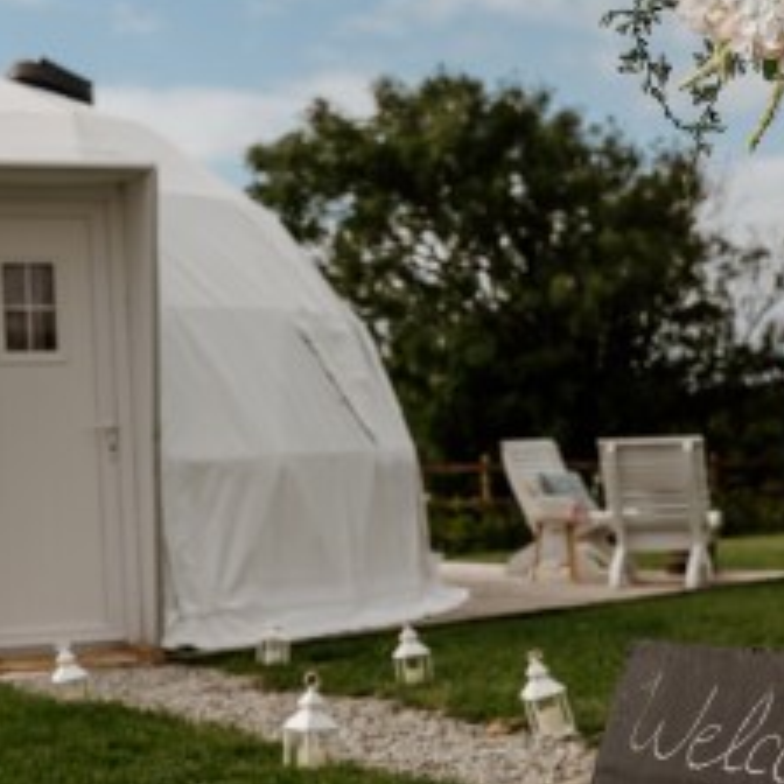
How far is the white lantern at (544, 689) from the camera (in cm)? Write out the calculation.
Endpoints: (530, 650), (556, 740)
True size ≈ 37.6 cm
Apparent size = √((556 - 530)² + (740 - 650)²) = 94 px
Focal length ≈ 1980 px
Distance = focal length · true size / apparent size = 1980 · 37.6 / 94 = 792.0 cm
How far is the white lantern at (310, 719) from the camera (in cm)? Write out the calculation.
Endpoints: (316, 672), (300, 768)
True size ≈ 36.4 cm
Apparent size = √((316 - 300)² + (768 - 672)²) = 97 px
Distance = focal length · true size / apparent size = 1980 · 36.4 / 97 = 743.0 cm
